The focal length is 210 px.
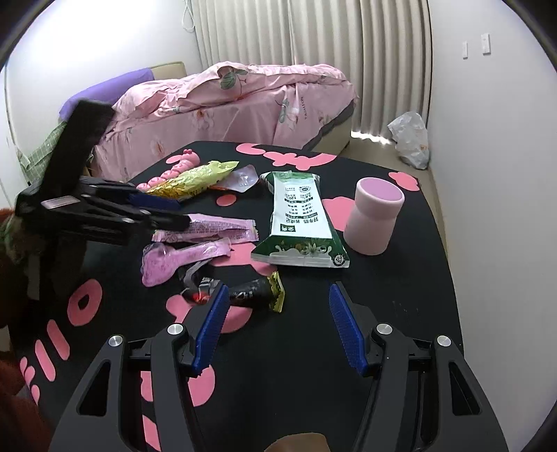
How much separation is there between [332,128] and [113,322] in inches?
49.67

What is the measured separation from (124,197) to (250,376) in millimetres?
211

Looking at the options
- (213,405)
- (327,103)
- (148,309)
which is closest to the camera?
(213,405)

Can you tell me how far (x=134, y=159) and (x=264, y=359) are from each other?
115.6 cm

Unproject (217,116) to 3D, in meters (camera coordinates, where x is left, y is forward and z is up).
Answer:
(0.175, 0.530, 0.332)

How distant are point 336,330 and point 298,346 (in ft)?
0.106

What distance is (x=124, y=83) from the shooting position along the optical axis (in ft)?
4.453

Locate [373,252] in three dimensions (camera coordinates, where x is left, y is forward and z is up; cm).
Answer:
(-9.8, 20.9, -2.0)

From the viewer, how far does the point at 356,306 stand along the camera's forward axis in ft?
0.302

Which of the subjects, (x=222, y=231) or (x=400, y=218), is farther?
(x=400, y=218)

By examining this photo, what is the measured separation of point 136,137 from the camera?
0.764m

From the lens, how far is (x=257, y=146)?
1.453ft

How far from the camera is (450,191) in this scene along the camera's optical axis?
2.756 feet

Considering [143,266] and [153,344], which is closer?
[153,344]

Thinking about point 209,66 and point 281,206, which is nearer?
point 281,206

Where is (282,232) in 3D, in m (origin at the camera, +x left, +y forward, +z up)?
(-0.003, 0.187, 0.001)

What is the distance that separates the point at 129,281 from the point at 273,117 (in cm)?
55.7

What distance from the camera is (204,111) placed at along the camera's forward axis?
0.534 m

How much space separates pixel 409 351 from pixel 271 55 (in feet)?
8.765

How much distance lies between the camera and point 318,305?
0.550ft

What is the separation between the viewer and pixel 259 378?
0.122m

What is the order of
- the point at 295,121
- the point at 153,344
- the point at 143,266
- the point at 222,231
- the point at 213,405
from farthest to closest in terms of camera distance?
the point at 295,121 > the point at 222,231 > the point at 143,266 > the point at 213,405 > the point at 153,344

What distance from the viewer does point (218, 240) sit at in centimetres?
21.6
